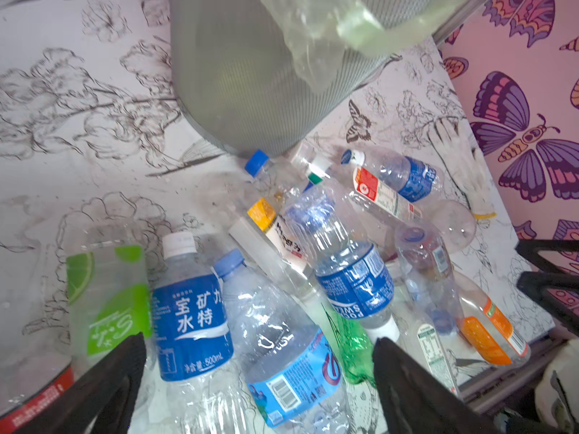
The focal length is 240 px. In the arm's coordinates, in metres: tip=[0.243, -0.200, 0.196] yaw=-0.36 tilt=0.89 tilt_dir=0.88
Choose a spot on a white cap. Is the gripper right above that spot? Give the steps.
White cap: at (178, 241)
Spot straight below the gripper: (205, 328)
Gap right in the picture ≈ -0.028 m
Gap up in the picture ≈ 0.071 m
Picture right, in the arm's axes = (cos(yaw), sin(yaw)) = (cos(-0.36), sin(-0.36)) = (0.936, -0.352)
Picture up, in the arm's axes = (-sin(yaw), cos(yaw)) = (0.352, 0.936)
Move = gap right × picture right + gap up × picture up = -0.028 × (0.936, -0.352) + 0.071 × (0.352, 0.936) = (-0.001, 0.076) m
New position = tip + move = (0.243, -0.200) + (-0.001, 0.076) = (0.242, -0.124) m
Length of the move = √((-0.001)² + 0.076²) = 0.076 m
Lined up (within 0.02 m)? 0.076 ≥ 0.02, so no
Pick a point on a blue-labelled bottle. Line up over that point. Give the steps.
Blue-labelled bottle: at (289, 365)
Spot straight below the gripper: (205, 328)
Gap right in the picture ≈ 0.084 m
Gap up in the picture ≈ -0.033 m
Picture right, in the arm's axes = (cos(yaw), sin(yaw)) = (cos(-0.36), sin(-0.36)) = (0.936, -0.352)
Picture up, in the arm's axes = (-sin(yaw), cos(yaw)) = (0.352, 0.936)
Move = gap right × picture right + gap up × picture up = 0.084 × (0.936, -0.352) + (-0.033) × (0.352, 0.936) = (0.067, -0.060) m
New position = tip + move = (0.243, -0.200) + (0.067, -0.060) = (0.310, -0.260) m
Length of the move = √(0.067² + (-0.060)²) = 0.090 m
Lined up to begin with (within 0.02 m)? 0.090 ≥ 0.02, so no
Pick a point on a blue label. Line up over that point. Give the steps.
Blue label: at (190, 326)
Spot straight below the gripper: (205, 328)
Gap right in the picture ≈ -0.012 m
Gap up in the picture ≈ 0.002 m
Picture right, in the arm's axes = (cos(yaw), sin(yaw)) = (cos(-0.36), sin(-0.36)) = (0.936, -0.352)
Picture up, in the arm's axes = (-sin(yaw), cos(yaw)) = (0.352, 0.936)
Move = gap right × picture right + gap up × picture up = -0.012 × (0.936, -0.352) + 0.002 × (0.352, 0.936) = (-0.011, 0.006) m
New position = tip + move = (0.243, -0.200) + (-0.011, 0.006) = (0.232, -0.194) m
Length of the move = √((-0.011)² + 0.006²) = 0.013 m
Lined up to begin with (within 0.02 m)? 0.013 < 0.02, so yes
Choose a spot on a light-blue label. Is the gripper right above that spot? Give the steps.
Light-blue label: at (359, 288)
Spot straight below the gripper: (205, 328)
Gap right in the picture ≈ 0.130 m
Gap up in the picture ≈ 0.031 m
Picture right, in the arm's axes = (cos(yaw), sin(yaw)) = (cos(-0.36), sin(-0.36)) = (0.936, -0.352)
Picture up, in the arm's axes = (-sin(yaw), cos(yaw)) = (0.352, 0.936)
Move = gap right × picture right + gap up × picture up = 0.130 × (0.936, -0.352) + 0.031 × (0.352, 0.936) = (0.133, -0.017) m
New position = tip + move = (0.243, -0.200) + (0.133, -0.017) = (0.376, -0.217) m
Length of the move = √(0.133² + (-0.017)²) = 0.134 m
Lined up (within 0.02 m)? 0.134 ≥ 0.02, so no
